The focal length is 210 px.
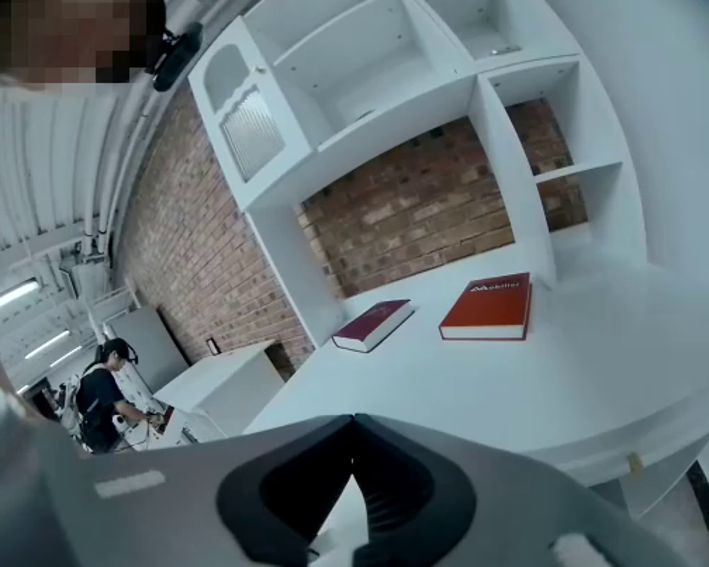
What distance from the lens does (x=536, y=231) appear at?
398 mm

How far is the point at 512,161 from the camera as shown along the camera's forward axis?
38.2 cm

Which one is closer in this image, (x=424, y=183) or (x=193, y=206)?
(x=424, y=183)

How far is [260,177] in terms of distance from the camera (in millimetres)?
543

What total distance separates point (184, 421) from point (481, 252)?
79.85 inches

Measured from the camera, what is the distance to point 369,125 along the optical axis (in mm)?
445

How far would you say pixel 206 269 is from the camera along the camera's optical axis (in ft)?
4.108

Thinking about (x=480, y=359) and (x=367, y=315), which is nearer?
(x=480, y=359)

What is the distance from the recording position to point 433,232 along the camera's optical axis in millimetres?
731

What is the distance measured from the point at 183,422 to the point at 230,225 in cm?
140.6

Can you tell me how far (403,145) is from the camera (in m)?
0.672

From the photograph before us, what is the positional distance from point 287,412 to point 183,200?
1469 mm

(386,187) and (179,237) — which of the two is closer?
(386,187)

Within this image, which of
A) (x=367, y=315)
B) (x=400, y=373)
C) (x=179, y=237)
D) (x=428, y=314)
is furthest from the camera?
(x=179, y=237)

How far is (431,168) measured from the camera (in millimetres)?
666

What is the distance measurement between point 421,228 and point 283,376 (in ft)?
4.055

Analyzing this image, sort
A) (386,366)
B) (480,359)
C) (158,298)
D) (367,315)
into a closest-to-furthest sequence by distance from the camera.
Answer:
(480,359) < (386,366) < (367,315) < (158,298)

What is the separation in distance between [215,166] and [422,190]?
1056 mm

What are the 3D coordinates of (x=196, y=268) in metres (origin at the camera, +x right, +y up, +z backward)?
(-1.098, 0.133, -1.288)

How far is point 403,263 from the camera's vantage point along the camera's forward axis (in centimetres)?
80.6

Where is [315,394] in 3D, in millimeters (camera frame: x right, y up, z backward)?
(-89, -251, -436)

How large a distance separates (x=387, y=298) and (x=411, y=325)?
23.7 centimetres

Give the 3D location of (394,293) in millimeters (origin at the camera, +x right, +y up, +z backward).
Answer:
(147, -35, -772)
